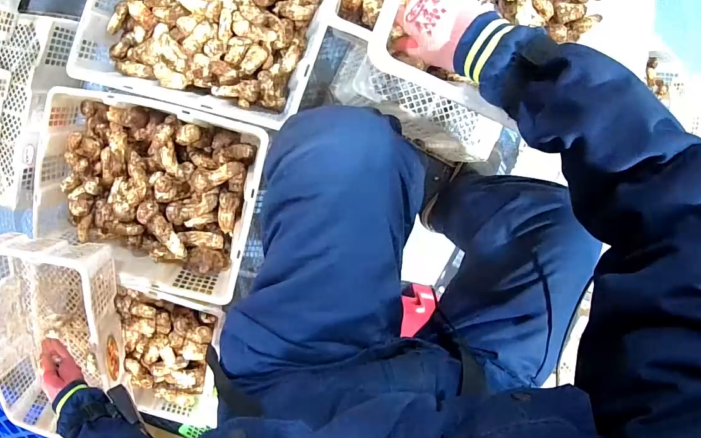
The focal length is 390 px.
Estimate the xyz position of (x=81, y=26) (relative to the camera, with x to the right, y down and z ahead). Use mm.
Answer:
(-505, -374, 542)

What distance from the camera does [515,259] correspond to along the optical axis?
0.446 meters

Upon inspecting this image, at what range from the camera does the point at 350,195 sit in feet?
1.146

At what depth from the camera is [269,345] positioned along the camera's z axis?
414mm

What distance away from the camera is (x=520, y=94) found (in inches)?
11.40

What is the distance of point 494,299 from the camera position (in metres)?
0.451

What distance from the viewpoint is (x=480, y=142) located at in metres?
0.710

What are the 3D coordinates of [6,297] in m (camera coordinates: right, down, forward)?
(-0.741, 0.167, 0.578)

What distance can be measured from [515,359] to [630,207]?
0.892 ft

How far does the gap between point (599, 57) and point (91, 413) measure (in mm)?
673

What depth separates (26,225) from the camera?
742 mm

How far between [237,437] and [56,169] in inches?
28.04

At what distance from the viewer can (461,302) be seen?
0.491 m

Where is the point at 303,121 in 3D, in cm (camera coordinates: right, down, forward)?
(-4.5, -9.6, 37.5)

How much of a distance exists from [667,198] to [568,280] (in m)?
0.228

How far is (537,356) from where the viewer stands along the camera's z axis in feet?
1.412
